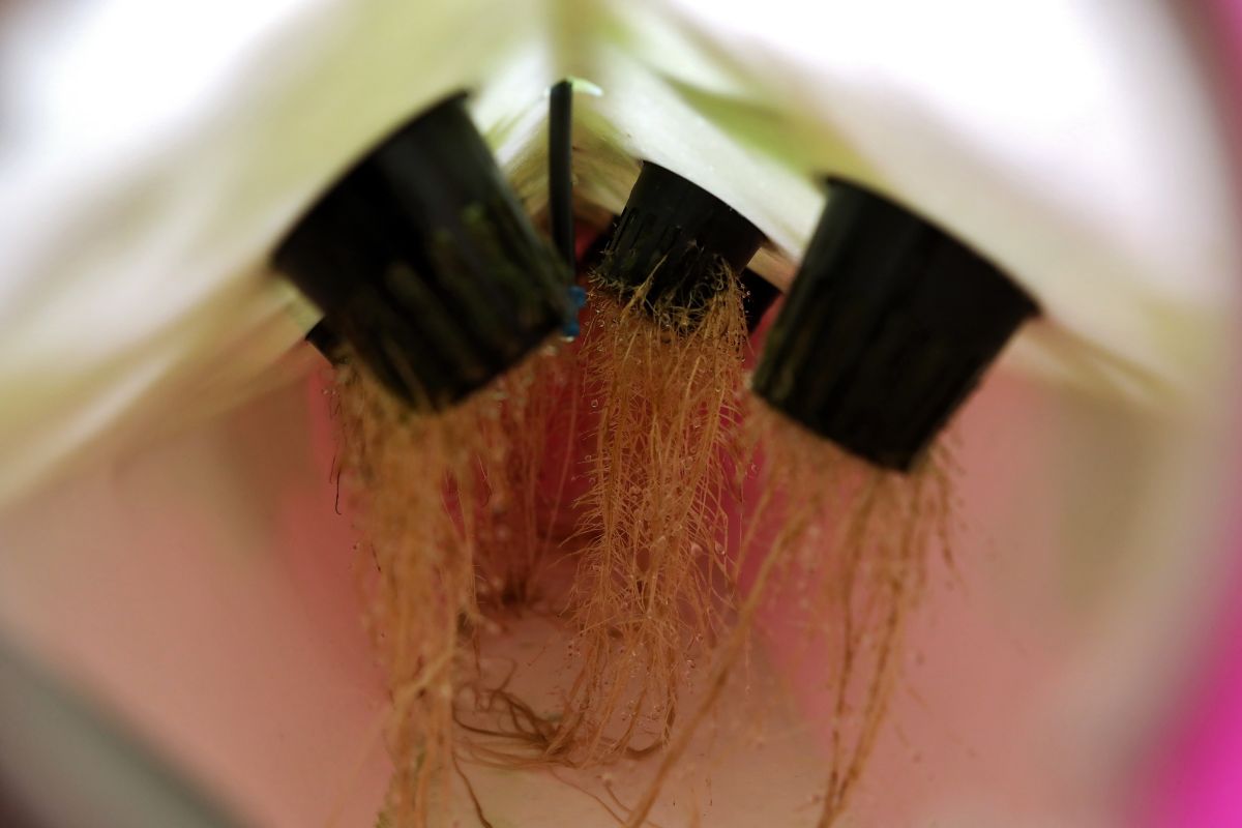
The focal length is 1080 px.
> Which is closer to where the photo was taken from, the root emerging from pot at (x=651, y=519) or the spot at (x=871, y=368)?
the spot at (x=871, y=368)
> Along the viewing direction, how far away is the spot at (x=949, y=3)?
21 cm
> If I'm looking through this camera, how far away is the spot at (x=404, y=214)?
22 cm
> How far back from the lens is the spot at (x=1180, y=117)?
21 cm
